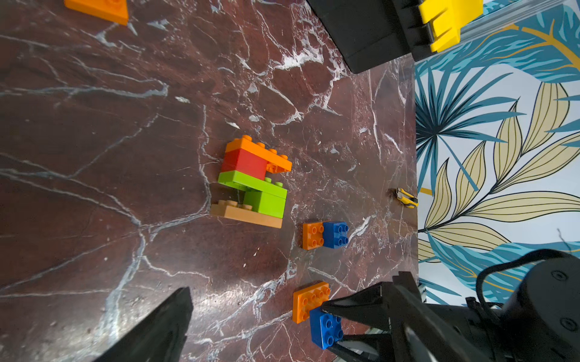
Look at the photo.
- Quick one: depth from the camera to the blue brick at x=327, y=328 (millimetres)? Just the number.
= 223
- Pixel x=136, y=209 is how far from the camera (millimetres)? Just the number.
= 152
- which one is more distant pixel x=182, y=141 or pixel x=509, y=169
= pixel x=509, y=169
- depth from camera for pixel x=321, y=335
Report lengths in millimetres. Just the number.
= 222
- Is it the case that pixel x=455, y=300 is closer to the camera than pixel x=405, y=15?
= no
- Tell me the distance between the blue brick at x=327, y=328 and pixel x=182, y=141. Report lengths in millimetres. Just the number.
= 233
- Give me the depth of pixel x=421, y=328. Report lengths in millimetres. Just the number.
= 72
